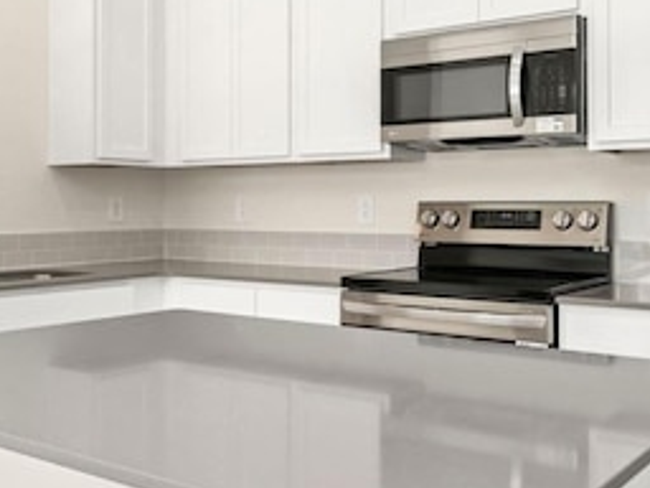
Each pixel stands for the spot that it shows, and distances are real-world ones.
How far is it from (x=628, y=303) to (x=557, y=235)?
29.7 inches

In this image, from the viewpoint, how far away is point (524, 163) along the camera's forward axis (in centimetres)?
361

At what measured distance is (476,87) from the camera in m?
3.31

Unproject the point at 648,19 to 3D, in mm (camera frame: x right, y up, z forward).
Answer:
(1037, 725, 3009)

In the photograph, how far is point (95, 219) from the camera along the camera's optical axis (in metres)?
4.37

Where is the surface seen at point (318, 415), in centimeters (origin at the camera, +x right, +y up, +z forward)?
(-1, -22, 119)

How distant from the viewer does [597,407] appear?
1.23 m

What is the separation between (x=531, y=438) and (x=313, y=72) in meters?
2.89

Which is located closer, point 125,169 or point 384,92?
point 384,92

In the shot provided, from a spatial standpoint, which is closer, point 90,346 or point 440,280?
point 90,346

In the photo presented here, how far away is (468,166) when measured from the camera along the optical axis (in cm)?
375

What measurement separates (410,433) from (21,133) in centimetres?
334

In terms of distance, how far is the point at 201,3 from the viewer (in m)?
4.13

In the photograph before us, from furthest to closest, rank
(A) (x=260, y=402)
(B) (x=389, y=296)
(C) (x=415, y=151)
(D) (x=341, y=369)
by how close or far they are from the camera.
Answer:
(C) (x=415, y=151), (B) (x=389, y=296), (D) (x=341, y=369), (A) (x=260, y=402)

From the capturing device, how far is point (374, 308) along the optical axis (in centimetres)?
325

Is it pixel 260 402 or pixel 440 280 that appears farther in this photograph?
pixel 440 280

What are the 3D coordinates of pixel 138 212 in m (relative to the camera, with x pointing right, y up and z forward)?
(-0.96, 0.16, 4.62)

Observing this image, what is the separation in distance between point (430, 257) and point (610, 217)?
0.75 m

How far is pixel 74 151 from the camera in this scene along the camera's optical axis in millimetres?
4030

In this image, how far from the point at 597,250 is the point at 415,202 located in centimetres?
82

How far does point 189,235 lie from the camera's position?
470 centimetres

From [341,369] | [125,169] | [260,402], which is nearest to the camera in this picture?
[260,402]

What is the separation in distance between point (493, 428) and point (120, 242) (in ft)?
11.8
